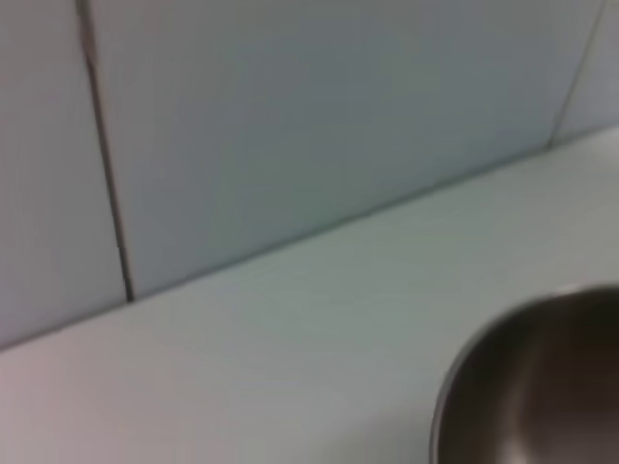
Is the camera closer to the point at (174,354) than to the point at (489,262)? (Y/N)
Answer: Y
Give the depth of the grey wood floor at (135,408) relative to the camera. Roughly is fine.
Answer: There isn't a grey wood floor in this view.
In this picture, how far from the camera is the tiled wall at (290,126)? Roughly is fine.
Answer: Roughly 0.35 m.
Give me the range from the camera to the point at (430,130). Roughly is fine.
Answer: That's 0.43 m.
